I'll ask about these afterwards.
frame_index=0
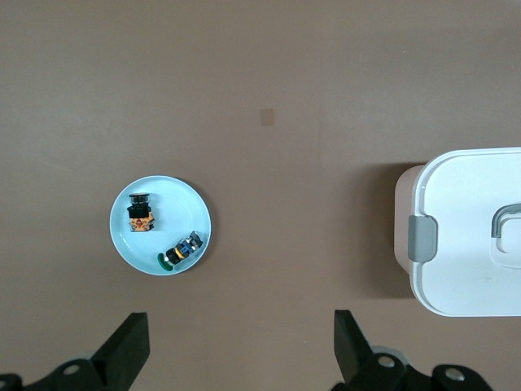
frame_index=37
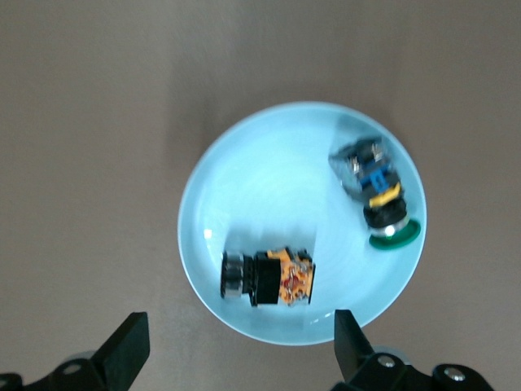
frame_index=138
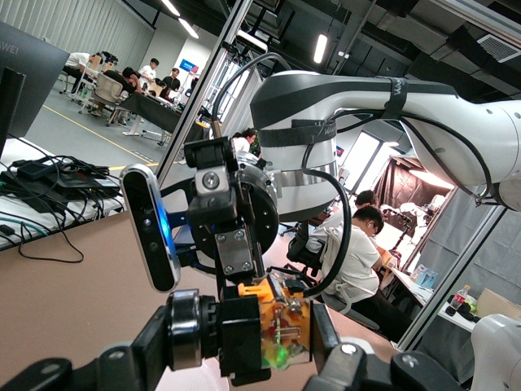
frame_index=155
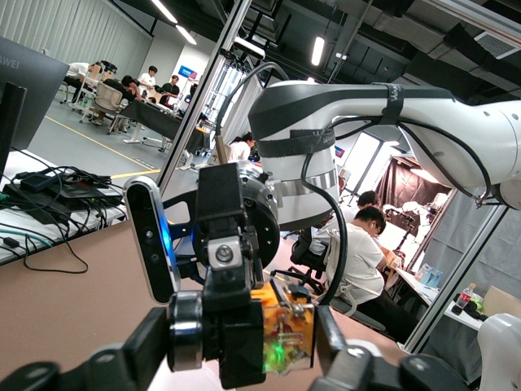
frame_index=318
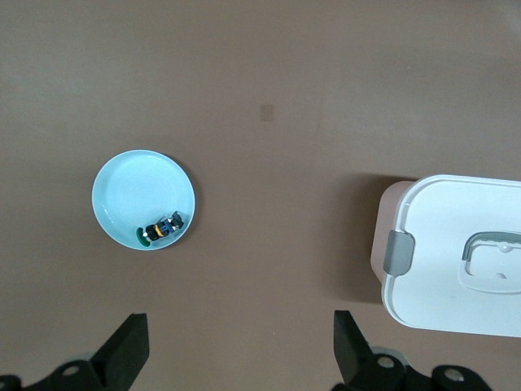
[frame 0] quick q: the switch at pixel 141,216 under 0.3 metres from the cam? No.
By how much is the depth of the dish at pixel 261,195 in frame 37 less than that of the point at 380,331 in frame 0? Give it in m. 0.372 metres.
